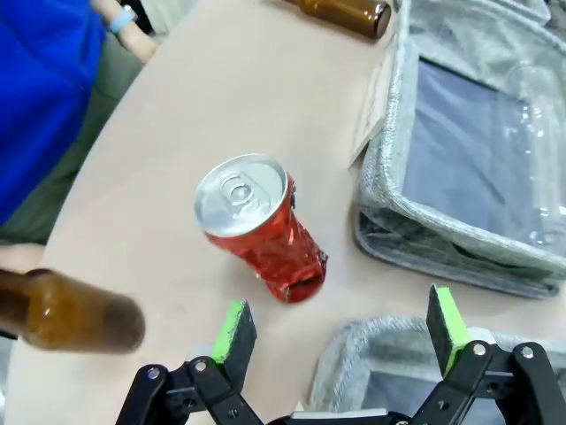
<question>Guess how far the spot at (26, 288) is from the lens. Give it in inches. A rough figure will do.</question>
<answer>Looking through the camera, the spot at (26, 288) is about 5in away.</answer>
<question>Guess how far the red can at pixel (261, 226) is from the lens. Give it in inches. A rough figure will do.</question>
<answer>Looking through the camera, the red can at pixel (261, 226) is about 6in away.</answer>
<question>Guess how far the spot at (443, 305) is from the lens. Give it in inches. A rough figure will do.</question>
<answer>Looking through the camera, the spot at (443, 305) is about 4in away.</answer>
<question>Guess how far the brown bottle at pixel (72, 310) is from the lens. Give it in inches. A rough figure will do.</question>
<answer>Looking through the camera, the brown bottle at pixel (72, 310) is about 6in away.</answer>
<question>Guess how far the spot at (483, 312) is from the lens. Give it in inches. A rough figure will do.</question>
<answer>Looking through the camera, the spot at (483, 312) is about 9in away.</answer>
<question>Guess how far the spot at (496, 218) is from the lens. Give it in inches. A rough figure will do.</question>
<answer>Looking through the camera, the spot at (496, 218) is about 10in away.</answer>
